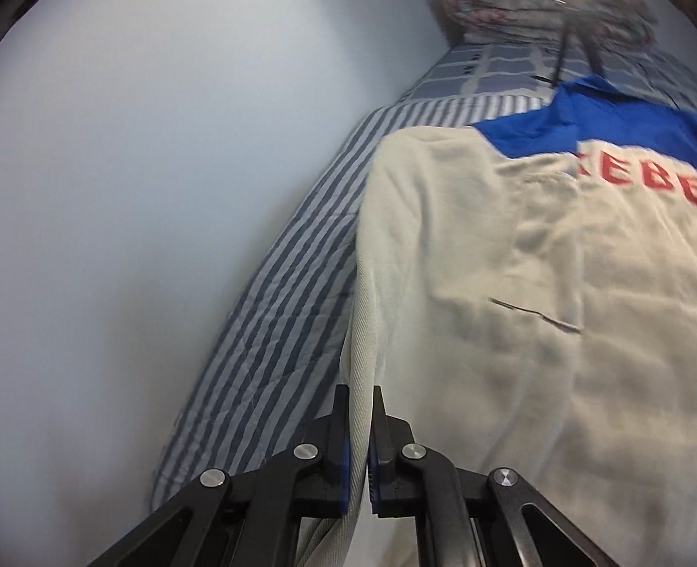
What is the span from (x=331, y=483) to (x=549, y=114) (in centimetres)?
42.1

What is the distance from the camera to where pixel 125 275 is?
26.5 centimetres

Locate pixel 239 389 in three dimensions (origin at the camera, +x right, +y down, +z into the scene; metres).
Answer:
(-0.122, 0.116, 0.300)

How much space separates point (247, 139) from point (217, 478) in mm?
350

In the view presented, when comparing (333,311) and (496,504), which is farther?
(333,311)

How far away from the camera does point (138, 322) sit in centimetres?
28.8

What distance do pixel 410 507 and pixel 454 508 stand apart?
1.5cm

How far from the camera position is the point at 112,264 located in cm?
25.1

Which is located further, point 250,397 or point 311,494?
point 250,397

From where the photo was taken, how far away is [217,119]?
278 millimetres

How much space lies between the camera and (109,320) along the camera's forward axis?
0.859 ft

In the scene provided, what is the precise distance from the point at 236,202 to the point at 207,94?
140mm

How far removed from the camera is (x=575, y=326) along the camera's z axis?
14.6 centimetres

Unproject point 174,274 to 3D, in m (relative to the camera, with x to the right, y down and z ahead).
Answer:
(-0.203, -0.014, 0.306)

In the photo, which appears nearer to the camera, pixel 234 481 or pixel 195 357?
pixel 234 481

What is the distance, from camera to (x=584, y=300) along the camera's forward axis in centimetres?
15.4

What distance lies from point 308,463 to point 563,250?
218 mm

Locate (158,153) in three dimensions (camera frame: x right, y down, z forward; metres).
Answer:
(-0.202, -0.143, 0.250)

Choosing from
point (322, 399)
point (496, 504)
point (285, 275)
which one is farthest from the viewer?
point (285, 275)

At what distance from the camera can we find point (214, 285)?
0.343 meters

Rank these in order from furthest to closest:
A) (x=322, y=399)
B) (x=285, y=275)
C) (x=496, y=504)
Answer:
(x=285, y=275) > (x=322, y=399) > (x=496, y=504)

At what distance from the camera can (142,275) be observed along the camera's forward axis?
0.917ft

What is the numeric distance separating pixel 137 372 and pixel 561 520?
16.37 inches
